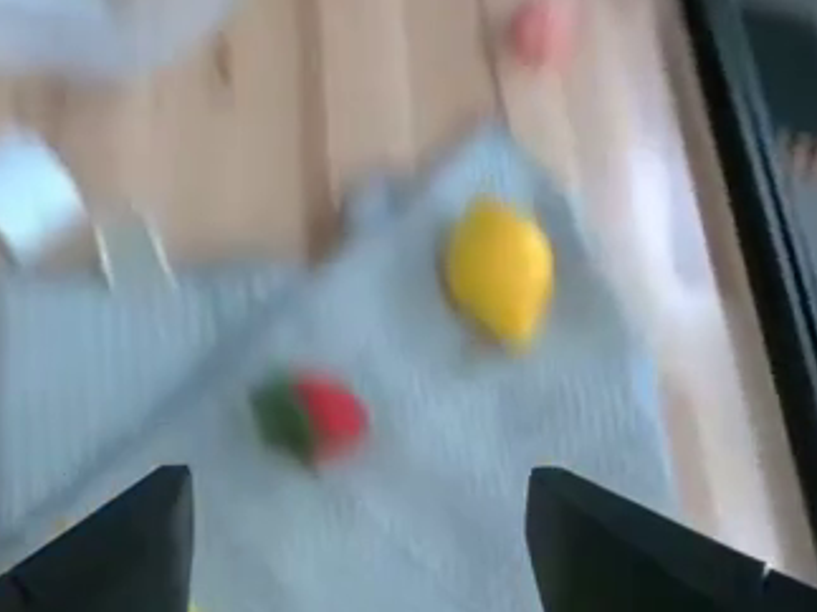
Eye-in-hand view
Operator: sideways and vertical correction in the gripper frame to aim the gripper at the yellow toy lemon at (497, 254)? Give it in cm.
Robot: Right 6.9 cm, then down 2.1 cm.
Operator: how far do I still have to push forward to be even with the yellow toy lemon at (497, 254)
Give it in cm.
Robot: 23.6 cm.
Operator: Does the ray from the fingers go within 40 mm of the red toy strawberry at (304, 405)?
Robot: No.
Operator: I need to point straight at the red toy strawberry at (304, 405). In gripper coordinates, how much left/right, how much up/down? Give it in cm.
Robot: Left 1.0 cm, then down 6.7 cm.
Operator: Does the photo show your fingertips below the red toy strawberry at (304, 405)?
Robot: Yes.
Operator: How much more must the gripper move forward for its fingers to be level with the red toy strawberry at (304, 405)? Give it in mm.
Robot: 186 mm.
